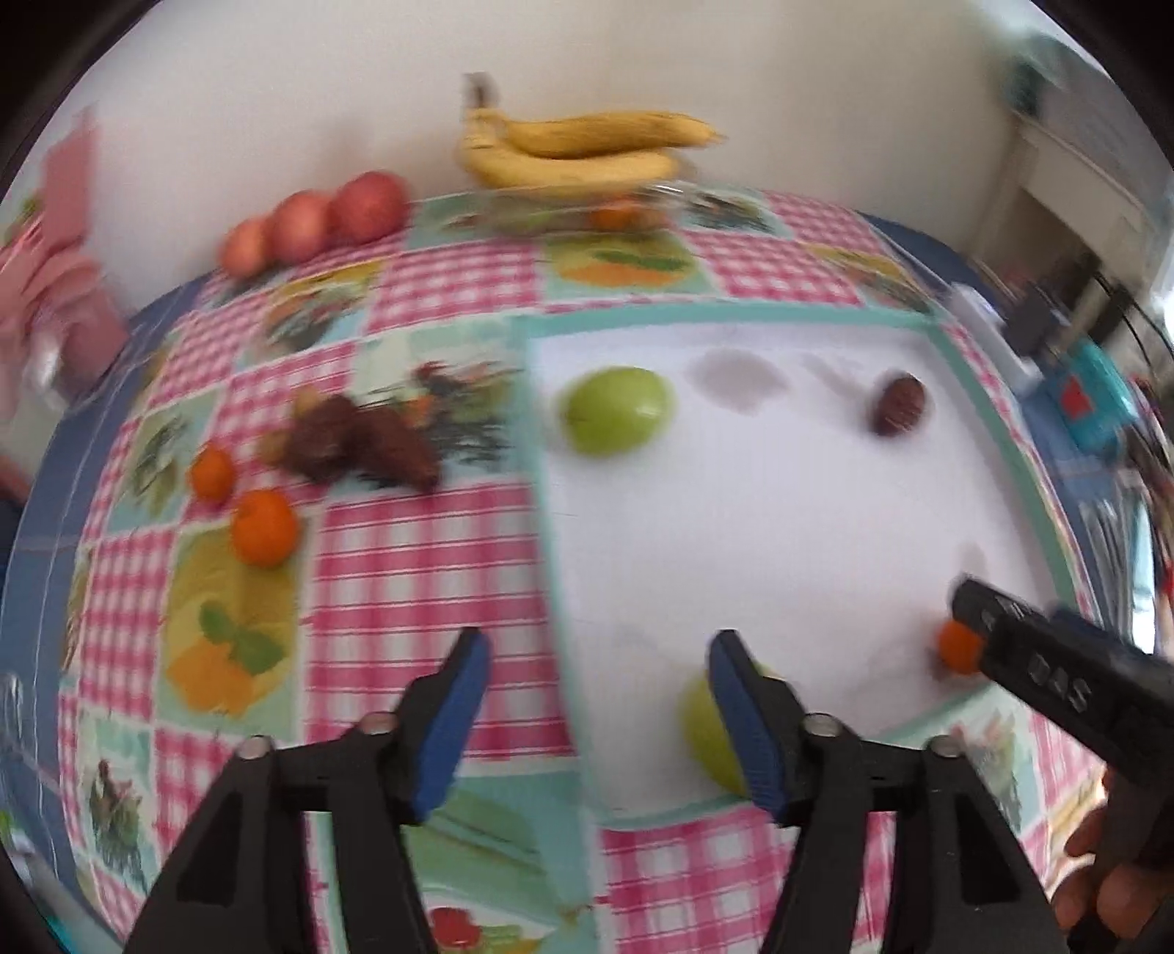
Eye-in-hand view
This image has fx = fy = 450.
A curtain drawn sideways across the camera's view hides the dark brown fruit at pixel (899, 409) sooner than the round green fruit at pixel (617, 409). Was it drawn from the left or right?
Right
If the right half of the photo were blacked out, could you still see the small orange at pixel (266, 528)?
Yes
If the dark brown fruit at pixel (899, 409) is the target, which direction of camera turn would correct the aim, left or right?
Right
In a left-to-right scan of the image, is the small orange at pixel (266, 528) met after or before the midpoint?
Before
